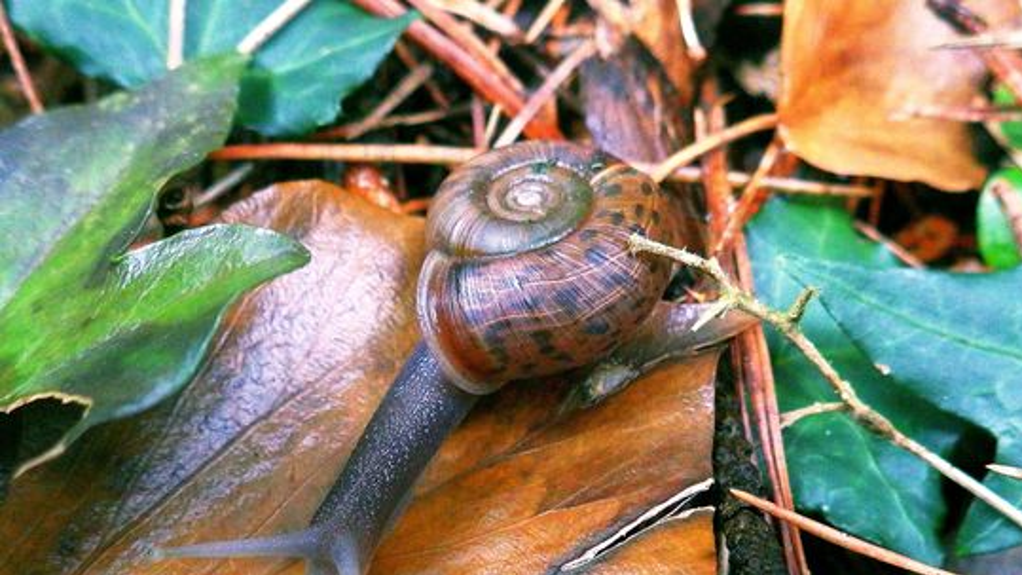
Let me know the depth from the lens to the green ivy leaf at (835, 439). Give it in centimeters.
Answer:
17 centimeters.
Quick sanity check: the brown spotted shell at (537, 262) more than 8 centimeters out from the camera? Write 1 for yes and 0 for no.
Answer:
1
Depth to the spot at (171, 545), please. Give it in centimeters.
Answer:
15 centimeters.
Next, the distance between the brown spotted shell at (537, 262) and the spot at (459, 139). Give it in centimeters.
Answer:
4 centimeters.
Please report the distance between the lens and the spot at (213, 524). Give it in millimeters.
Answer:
155 millimeters.
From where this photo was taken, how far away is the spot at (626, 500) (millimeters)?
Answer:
155 millimeters.
